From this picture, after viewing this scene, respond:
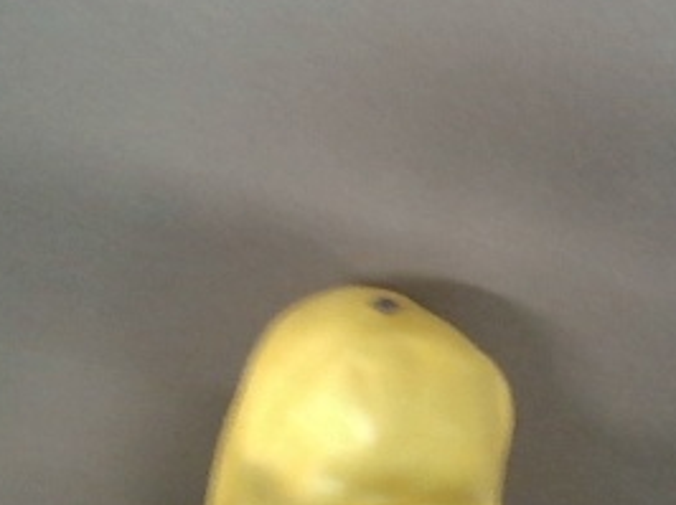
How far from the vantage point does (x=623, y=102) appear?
0.166 metres

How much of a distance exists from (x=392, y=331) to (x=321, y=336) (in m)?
0.011

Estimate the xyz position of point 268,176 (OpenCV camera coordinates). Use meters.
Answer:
(-0.012, -0.014, 0.178)

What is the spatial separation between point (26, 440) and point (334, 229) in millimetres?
73

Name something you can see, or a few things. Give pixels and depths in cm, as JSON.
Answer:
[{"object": "potato", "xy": [362, 491], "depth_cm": 15.7}]

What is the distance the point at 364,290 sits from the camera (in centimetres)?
17.3

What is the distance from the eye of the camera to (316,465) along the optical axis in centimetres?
15.6

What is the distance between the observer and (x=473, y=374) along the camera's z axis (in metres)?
0.166

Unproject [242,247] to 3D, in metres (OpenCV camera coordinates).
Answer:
(-0.017, -0.001, 0.182)

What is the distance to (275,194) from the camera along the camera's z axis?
179mm

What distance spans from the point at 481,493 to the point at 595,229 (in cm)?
5.0

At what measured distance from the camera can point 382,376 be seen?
0.515ft

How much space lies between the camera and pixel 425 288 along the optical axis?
18.2 cm

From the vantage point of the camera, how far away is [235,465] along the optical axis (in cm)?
16.9

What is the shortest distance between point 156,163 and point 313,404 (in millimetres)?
54
